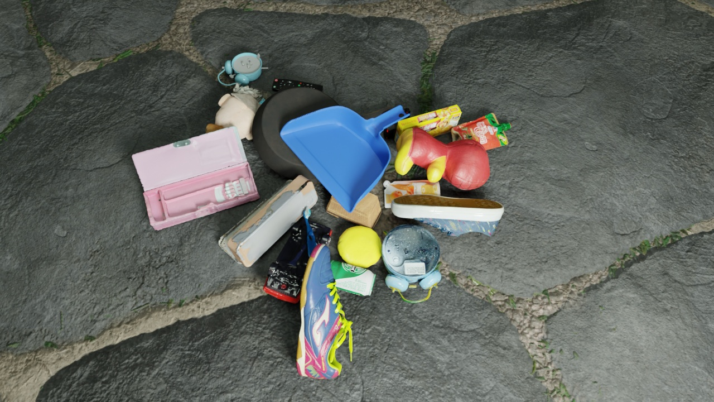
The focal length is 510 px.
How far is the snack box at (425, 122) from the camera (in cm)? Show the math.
Endpoints: (396, 132), (461, 114)
Actual size ≈ 15.7 cm
Size in pixels = √((461 − 396)² + (132 − 114)²) = 67 px
Distance from the camera = focal length × actual size / size in pixels = 510 × 15.7 / 67 = 119.5 cm
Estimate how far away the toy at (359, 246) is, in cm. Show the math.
Endpoints: (337, 246), (381, 246)
Actual size ≈ 9.1 cm
Size in pixels = 381 − 337 = 44 px
Distance from the camera = focal length × actual size / size in pixels = 510 × 9.1 / 44 = 105.5 cm
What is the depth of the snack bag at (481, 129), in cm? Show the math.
Endpoints: (452, 141), (511, 125)
Actual size ≈ 14.4 cm
Size in pixels = √((511 − 452)² + (141 − 125)²) = 61 px
Distance from the camera = focal length × actual size / size in pixels = 510 × 14.4 / 61 = 120.4 cm
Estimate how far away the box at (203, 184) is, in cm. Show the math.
Endpoints: (143, 197), (249, 164)
Actual size ≈ 24.1 cm
Size in pixels = √((249 − 143)² + (197 − 164)²) = 111 px
Distance from the camera = focal length × actual size / size in pixels = 510 × 24.1 / 111 = 110.7 cm
